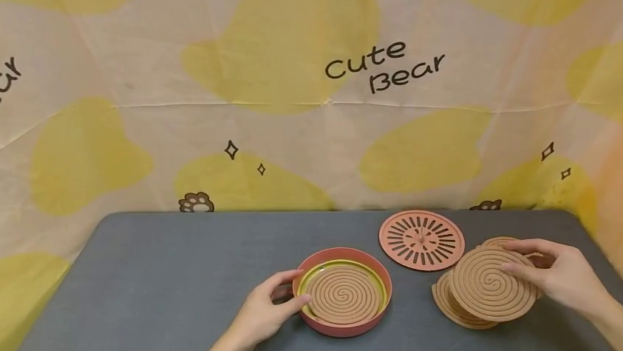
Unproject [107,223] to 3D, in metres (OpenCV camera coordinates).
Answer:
(-0.432, 0.115, 0.751)

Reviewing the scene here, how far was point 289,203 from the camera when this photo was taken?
75.9cm

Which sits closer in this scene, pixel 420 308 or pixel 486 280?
pixel 486 280

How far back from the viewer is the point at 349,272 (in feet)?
1.955

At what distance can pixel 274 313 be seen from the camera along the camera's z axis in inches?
18.52

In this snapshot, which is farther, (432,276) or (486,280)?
(432,276)

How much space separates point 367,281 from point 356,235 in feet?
0.453

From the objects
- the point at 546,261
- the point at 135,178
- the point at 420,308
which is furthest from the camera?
the point at 135,178

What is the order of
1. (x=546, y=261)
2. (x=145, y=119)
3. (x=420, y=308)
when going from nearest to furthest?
(x=546, y=261) < (x=420, y=308) < (x=145, y=119)

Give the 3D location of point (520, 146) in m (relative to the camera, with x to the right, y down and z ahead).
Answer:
(0.400, -0.061, 0.663)

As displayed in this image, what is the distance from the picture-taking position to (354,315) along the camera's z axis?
540mm

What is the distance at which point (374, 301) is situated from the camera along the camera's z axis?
557 millimetres

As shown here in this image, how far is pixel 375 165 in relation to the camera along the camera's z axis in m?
0.699

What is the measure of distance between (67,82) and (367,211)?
599 millimetres

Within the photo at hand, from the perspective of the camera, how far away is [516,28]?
0.510 m

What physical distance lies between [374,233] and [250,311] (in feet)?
1.089

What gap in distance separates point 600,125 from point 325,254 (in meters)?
0.551

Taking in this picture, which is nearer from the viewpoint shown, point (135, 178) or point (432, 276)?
point (432, 276)

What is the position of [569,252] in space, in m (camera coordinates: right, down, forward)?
(0.337, 0.111, 0.436)

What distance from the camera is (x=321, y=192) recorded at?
74.4 cm

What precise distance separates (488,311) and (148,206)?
68.3 centimetres

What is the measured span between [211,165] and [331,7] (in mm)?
380

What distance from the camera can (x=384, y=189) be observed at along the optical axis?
2.419 feet
